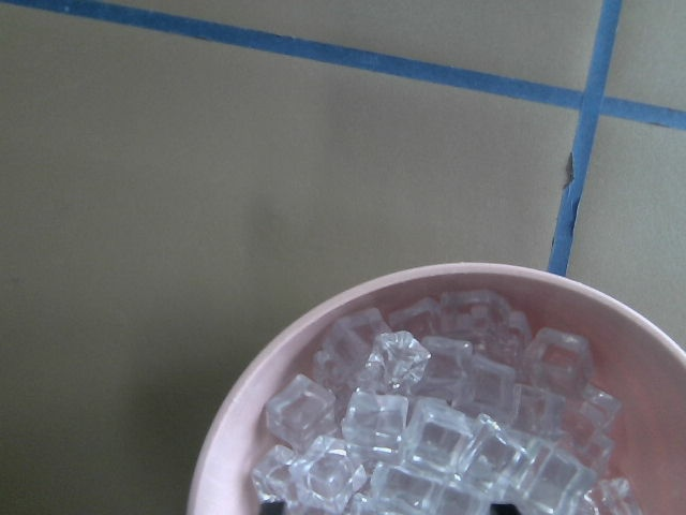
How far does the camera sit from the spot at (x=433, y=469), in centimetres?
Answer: Its depth is about 20.6 centimetres.
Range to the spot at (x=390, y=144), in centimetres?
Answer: Somewhere near 26.9 centimetres.
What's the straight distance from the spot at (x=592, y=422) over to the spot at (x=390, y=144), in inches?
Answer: ~6.6 inches
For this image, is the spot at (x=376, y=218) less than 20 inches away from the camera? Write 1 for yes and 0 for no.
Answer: 1
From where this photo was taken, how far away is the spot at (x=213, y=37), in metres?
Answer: The spot at (x=213, y=37) sits about 0.271 metres away.
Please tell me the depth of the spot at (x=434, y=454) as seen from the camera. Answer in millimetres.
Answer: Estimated at 207 millimetres.
